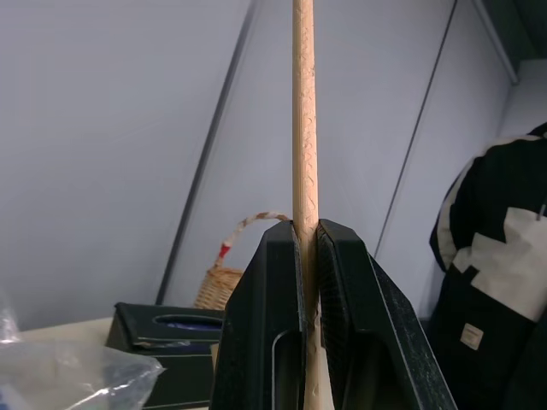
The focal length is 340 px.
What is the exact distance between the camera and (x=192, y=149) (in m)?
0.895

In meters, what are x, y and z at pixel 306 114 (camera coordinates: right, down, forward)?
(0.010, -0.028, 0.101)

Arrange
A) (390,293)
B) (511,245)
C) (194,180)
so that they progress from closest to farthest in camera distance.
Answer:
(390,293) < (511,245) < (194,180)

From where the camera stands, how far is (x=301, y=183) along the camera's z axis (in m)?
0.095

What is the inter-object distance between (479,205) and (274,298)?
2.987ft

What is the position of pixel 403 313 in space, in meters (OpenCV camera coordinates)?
(0.025, 0.020, 0.063)

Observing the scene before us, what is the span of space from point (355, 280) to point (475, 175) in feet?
3.032

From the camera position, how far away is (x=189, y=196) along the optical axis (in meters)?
0.938

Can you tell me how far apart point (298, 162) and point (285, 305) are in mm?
47

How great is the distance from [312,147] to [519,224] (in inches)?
32.14

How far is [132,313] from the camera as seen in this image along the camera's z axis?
1.450 ft

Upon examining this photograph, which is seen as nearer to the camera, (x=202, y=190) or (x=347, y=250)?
(x=347, y=250)

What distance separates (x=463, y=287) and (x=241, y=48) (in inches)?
32.85

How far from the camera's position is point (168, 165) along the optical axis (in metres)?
0.857

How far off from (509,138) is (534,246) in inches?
11.92

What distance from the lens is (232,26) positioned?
893 mm

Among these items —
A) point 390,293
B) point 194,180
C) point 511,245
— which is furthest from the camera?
point 194,180

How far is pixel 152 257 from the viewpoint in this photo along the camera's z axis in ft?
2.908

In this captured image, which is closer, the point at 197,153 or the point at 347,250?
the point at 347,250

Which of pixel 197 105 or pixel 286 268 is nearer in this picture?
pixel 286 268

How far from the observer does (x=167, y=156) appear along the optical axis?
0.850 meters

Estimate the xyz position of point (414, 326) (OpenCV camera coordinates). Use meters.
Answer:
(0.026, 0.022, 0.062)

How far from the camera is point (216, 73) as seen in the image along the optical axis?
89.3 cm
